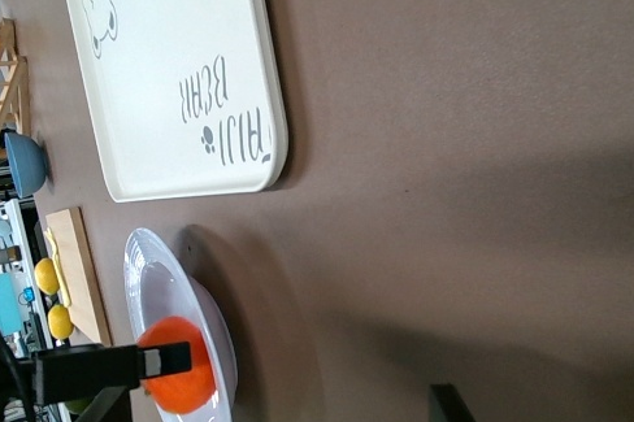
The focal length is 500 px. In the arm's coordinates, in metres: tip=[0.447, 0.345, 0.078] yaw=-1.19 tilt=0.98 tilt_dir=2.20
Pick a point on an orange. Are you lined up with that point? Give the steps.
Orange: pixel (176, 394)
Where the gripper would land, going straight down: (442, 319)
Gap right in the image ≈ -0.192 m
Gap up in the image ≈ -0.136 m
Image right, in the arm's axes = (cos(yaw), sin(yaw)) = (cos(-1.19), sin(-1.19)) = (0.372, -0.928)
Image up, in the arm's axes = (-sin(yaw), cos(yaw)) = (0.928, 0.372)
Move = gap right · image right + gap up · image up = -0.192 · (0.372, -0.928) + (-0.136) · (0.928, 0.372) = (-0.198, 0.128) m
Goal = tip + move = (0.447, 0.345) + (-0.198, 0.128) = (0.249, 0.473) m
Distance to move = √((-0.198)² + 0.128²) = 0.236 m
Lined up (within 0.02 m)? 0.236 ≥ 0.02, so no
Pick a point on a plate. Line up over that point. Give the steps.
Plate: pixel (151, 273)
Where the gripper would land, going straight down: (442, 319)
Gap right in the image ≈ -0.304 m
Gap up in the image ≈ -0.088 m, ignoring height (the point only appears above the landing spot because of the viewpoint)
Image right, in the arm's axes = (cos(yaw), sin(yaw)) = (cos(-1.19), sin(-1.19)) = (0.372, -0.928)
Image up, in the arm's axes = (-sin(yaw), cos(yaw)) = (0.928, 0.372)
Move = gap right · image right + gap up · image up = -0.304 · (0.372, -0.928) + (-0.088) · (0.928, 0.372) = (-0.195, 0.249) m
Goal = tip + move = (0.447, 0.345) + (-0.195, 0.249) = (0.252, 0.594) m
Distance to move = √((-0.195)² + 0.249²) = 0.316 m
Lined up to begin with (within 0.02 m)? 0.316 ≥ 0.02, so no
